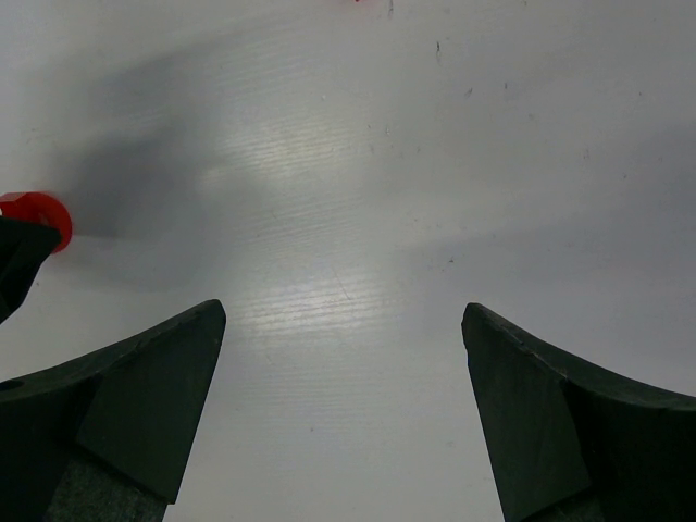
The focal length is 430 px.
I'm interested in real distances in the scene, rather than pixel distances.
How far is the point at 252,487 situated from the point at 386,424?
129 mm

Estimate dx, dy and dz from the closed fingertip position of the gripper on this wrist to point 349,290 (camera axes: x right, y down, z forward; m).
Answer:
(0.001, 0.003, 0.136)

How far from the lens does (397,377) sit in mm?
294

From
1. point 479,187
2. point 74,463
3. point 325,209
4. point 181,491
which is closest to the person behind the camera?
point 74,463

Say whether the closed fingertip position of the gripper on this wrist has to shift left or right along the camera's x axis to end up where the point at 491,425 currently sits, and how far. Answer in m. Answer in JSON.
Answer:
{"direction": "right", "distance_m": 0.042}

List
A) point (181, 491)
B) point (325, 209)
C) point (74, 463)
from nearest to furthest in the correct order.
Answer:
point (74, 463) < point (325, 209) < point (181, 491)

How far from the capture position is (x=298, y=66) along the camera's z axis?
0.849 ft

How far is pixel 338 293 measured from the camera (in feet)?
0.94

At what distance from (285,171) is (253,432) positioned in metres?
0.20

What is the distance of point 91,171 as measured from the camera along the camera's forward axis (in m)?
0.30

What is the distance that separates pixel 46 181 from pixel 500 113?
0.32 meters

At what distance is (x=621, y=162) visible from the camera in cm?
23.7

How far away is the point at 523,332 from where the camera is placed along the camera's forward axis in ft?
0.37

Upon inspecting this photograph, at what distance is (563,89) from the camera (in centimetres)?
23.4

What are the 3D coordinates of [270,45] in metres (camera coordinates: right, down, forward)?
(-0.053, -0.130, 0.259)

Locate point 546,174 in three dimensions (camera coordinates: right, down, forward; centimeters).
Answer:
(11.0, -4.9, 24.6)

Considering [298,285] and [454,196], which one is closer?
[454,196]

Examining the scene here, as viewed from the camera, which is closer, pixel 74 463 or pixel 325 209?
pixel 74 463

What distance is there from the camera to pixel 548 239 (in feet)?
0.83

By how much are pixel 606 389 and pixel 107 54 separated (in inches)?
13.15

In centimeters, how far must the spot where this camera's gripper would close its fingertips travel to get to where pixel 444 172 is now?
14.1

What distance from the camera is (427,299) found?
0.28 meters

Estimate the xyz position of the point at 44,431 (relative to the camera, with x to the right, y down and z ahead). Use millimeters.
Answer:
(-49, 27, 67)

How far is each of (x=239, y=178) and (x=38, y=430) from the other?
23.3cm

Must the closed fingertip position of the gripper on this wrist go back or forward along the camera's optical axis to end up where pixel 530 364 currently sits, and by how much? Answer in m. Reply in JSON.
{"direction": "back", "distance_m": 0.060}

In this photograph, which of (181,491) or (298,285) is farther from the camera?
(181,491)

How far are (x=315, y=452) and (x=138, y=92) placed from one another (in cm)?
28.4
